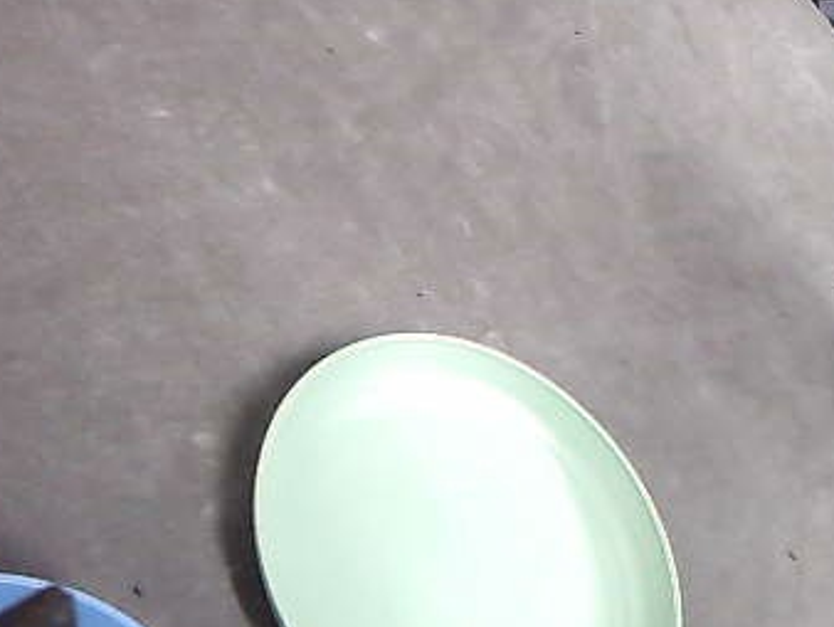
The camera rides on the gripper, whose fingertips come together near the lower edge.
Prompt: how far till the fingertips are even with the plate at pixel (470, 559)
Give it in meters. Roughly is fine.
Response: Still 0.30 m.

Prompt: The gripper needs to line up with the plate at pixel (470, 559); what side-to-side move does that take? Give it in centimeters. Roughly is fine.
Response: It comes to 1 cm to the left.

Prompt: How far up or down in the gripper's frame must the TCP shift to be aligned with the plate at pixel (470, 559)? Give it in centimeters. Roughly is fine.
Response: It's 18 cm down in the gripper's frame.

